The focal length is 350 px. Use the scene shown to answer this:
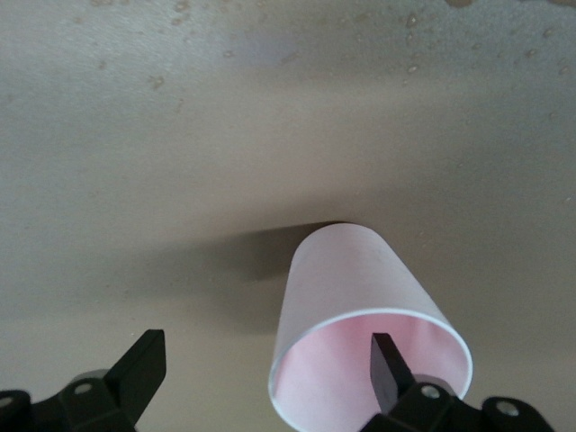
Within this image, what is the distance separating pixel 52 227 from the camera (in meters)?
0.195

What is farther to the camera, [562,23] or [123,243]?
[123,243]

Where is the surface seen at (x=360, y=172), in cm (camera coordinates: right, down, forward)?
(3.6, -2.5, 18.1)

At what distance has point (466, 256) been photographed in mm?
206

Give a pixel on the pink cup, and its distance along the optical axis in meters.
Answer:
[360, 328], 0.195 meters

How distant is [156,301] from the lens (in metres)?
0.220

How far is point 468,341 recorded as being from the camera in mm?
239

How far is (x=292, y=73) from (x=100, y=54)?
0.282 feet

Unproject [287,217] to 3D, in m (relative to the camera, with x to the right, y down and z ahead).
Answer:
(-0.002, -0.001, 0.193)

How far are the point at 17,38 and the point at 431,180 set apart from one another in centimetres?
20.4

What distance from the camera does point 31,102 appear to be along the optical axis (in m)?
0.163

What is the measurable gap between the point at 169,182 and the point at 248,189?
4.2 centimetres

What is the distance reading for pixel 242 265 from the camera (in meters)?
0.207

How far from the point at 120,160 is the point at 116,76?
0.133 ft

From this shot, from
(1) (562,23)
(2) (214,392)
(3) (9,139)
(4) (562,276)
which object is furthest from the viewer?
(2) (214,392)

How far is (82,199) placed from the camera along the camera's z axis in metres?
0.187

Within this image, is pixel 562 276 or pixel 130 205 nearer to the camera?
pixel 130 205

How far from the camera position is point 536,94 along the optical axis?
163mm
